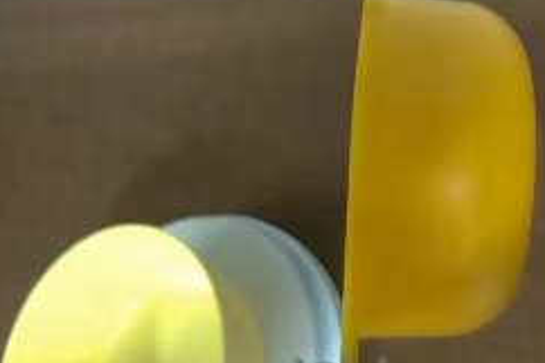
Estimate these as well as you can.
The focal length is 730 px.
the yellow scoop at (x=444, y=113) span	1.9 inches
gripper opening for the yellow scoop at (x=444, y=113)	1.1 inches
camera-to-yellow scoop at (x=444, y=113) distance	4.0 inches
